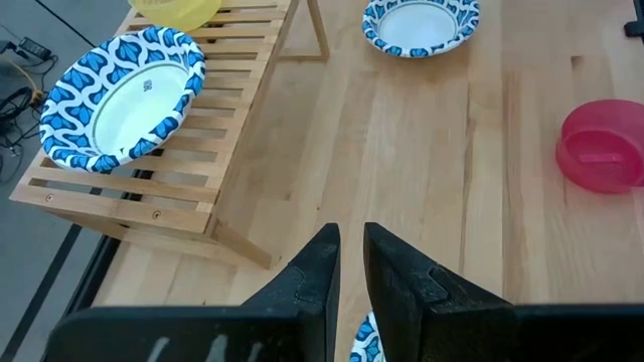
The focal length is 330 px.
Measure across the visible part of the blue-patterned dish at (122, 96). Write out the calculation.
Actual size ≈ 18.3 cm
Edge pixels: (46, 150), (200, 48)
Apparent size = √((200 - 46)² + (150 - 48)²) = 185 px
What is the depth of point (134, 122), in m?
0.38
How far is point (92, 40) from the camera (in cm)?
222.1
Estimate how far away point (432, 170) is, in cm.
44.8
